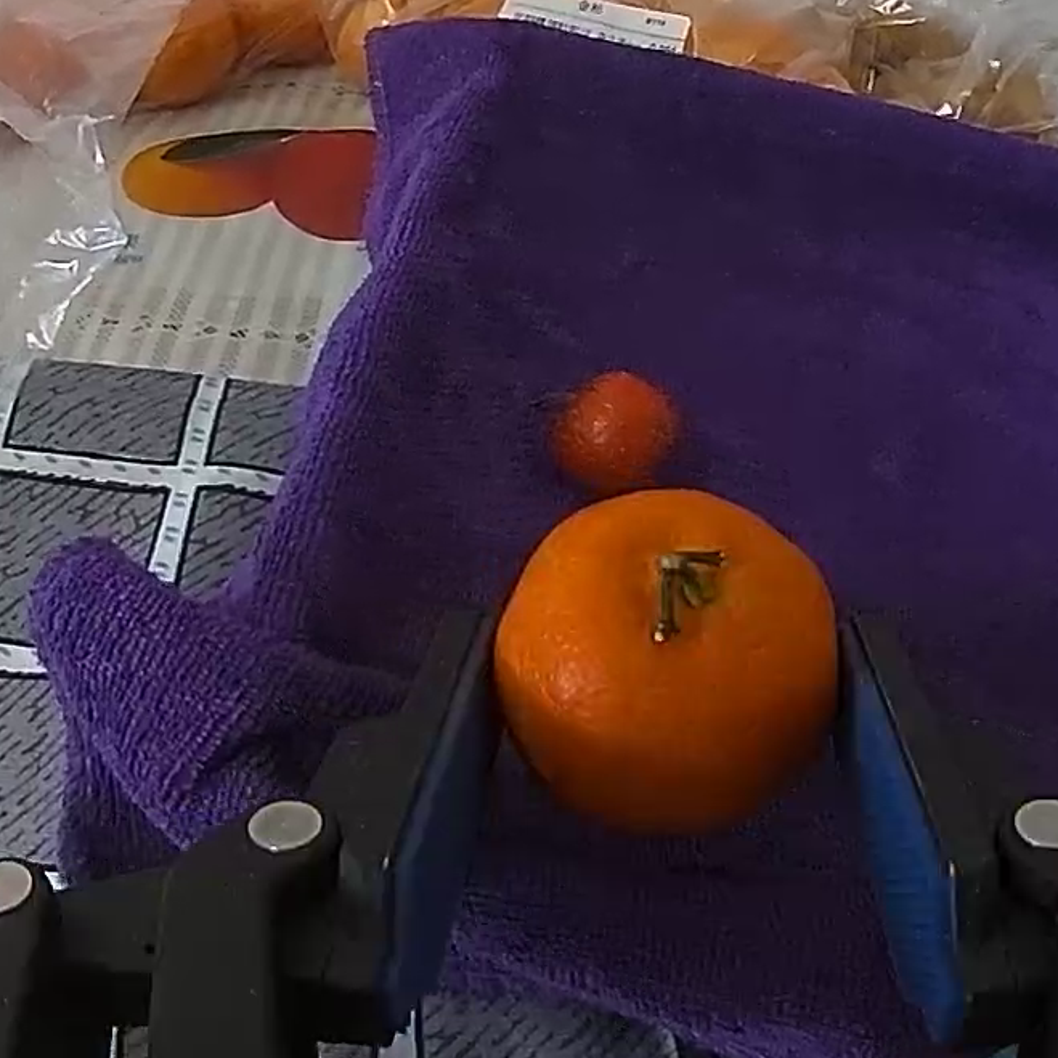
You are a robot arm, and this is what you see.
- the large orange near (667, 679) z distance from camera: 0.10 m
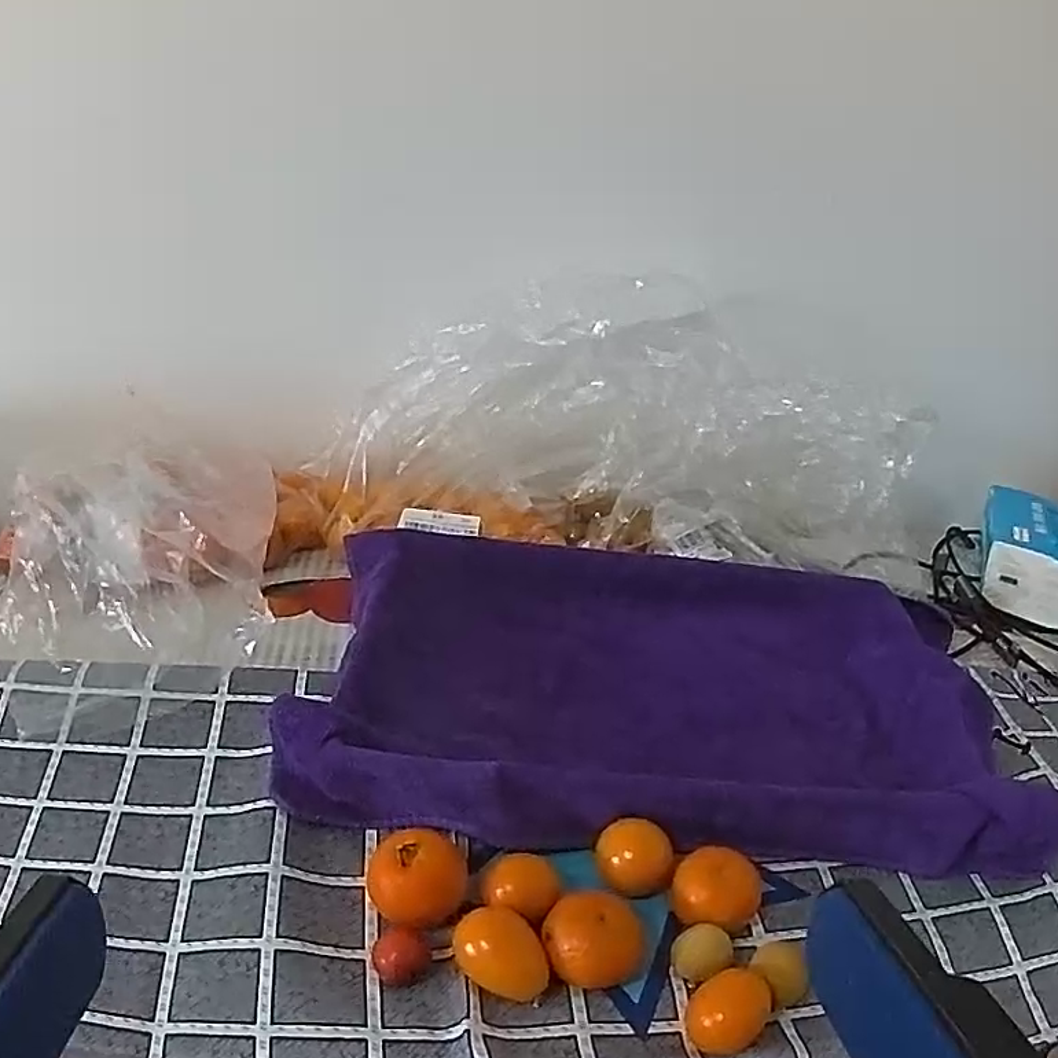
- the purple towel near (521, 695) z distance from camera: 0.46 m
